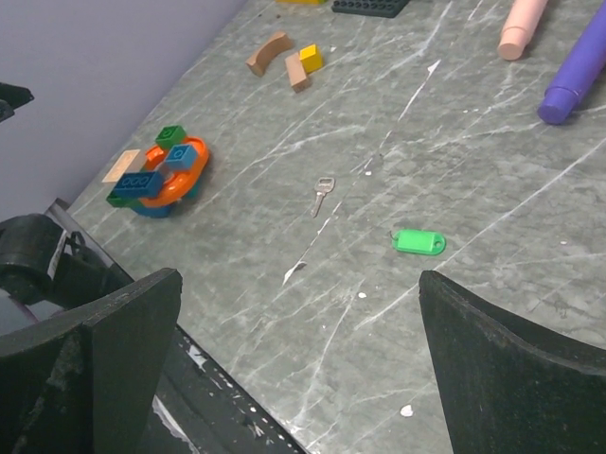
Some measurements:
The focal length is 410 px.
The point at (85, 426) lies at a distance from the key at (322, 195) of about 39.1 centimetres.
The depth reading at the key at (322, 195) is 46.6 centimetres.
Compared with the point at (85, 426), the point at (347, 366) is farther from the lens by 26.3 centimetres.
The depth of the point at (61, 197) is 76.8 centimetres.
